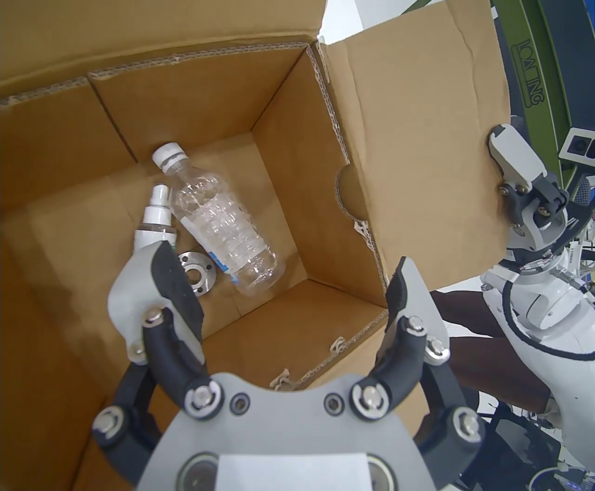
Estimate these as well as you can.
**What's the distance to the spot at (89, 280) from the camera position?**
21 cm

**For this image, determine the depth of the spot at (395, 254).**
18 cm

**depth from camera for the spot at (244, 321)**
26 cm

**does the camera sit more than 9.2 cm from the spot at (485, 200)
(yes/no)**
Yes

